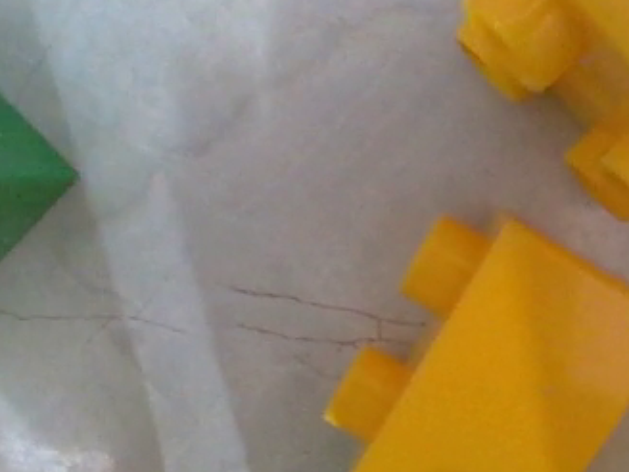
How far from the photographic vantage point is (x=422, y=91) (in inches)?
3.25

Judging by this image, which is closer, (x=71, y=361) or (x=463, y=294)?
(x=463, y=294)

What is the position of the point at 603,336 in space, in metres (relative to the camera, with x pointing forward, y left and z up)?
(0.067, -0.027, -0.009)

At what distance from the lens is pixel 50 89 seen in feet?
0.290

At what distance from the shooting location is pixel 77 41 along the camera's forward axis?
0.087 meters

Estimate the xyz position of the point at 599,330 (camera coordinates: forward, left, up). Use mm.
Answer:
(67, -26, -9)

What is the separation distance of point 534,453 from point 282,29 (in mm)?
51

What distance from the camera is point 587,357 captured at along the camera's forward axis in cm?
6.8

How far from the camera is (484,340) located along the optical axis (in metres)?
0.069

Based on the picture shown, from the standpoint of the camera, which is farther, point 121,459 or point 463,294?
point 121,459

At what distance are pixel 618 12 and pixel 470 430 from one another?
0.040 meters

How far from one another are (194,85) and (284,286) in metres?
0.024

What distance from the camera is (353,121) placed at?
84mm

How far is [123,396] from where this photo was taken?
92 millimetres

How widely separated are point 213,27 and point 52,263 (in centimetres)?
3.3

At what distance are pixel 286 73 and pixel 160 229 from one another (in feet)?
0.074

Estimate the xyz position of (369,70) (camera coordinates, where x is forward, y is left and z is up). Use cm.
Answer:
(8.3, -0.6, 1.8)

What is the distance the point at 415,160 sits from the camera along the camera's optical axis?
3.28 inches

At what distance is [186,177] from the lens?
0.087 metres
